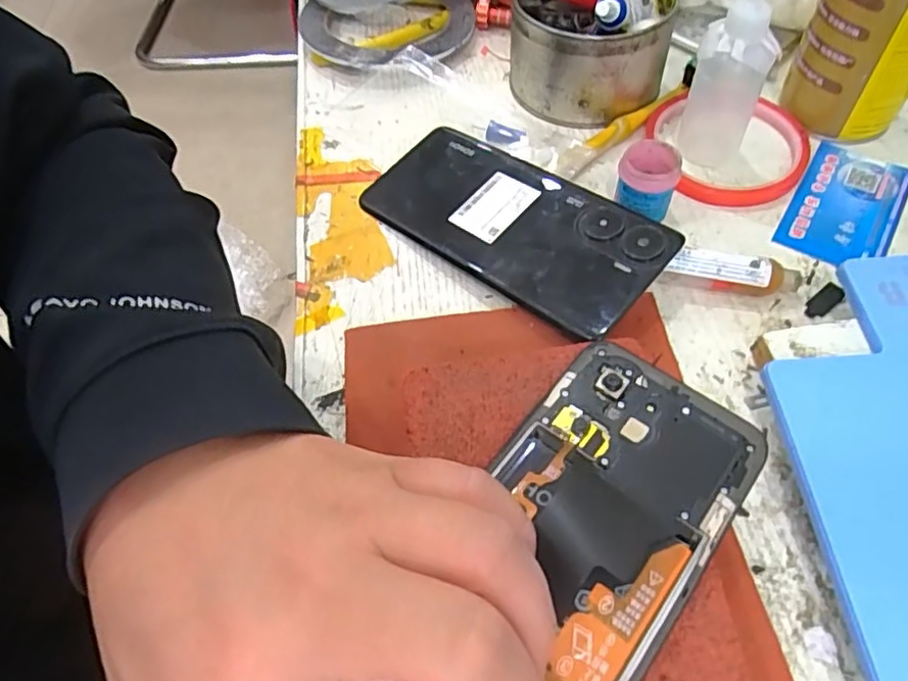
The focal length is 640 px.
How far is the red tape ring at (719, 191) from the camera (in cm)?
35.8
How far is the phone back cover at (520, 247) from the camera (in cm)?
32.6
